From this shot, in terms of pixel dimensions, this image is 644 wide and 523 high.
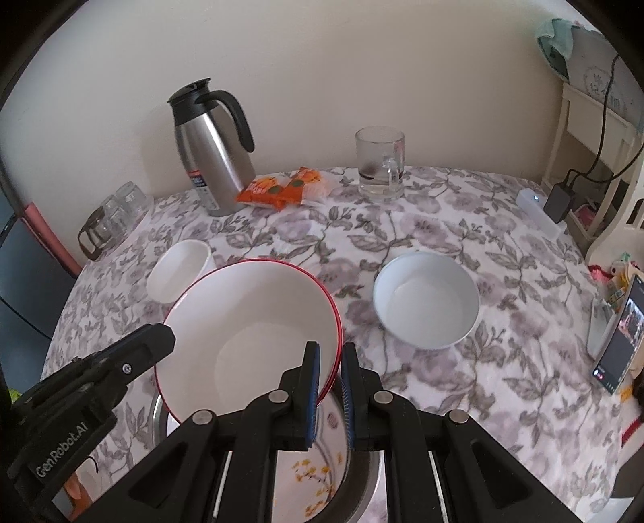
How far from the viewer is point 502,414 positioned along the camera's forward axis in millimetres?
189

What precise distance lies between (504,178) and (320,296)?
535 mm

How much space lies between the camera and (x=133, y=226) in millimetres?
508

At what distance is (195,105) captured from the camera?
286mm

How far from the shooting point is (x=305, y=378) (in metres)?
0.090

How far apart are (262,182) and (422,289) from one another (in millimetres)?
338

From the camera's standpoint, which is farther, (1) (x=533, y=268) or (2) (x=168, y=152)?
(2) (x=168, y=152)

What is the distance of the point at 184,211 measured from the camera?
50.5 centimetres

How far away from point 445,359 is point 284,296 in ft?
0.633

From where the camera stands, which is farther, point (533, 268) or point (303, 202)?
point (303, 202)

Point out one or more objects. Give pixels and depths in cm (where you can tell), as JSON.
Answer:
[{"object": "square white bowl", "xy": [176, 269], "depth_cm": 35.0}, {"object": "round pale bowl", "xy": [426, 302], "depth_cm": 26.2}, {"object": "phone", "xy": [620, 342]}]

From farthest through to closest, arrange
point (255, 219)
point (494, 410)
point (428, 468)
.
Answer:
1. point (255, 219)
2. point (494, 410)
3. point (428, 468)

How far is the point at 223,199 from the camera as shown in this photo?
1.389 ft

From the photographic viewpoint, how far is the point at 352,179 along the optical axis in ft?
1.491

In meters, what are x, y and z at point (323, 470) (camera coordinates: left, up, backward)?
(0.002, -0.159, -0.166)

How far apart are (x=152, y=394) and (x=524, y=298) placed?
1.752 ft

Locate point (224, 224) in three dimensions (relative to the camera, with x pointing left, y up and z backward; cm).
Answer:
(19.6, 11.4, -43.8)

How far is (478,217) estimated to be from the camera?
351 millimetres
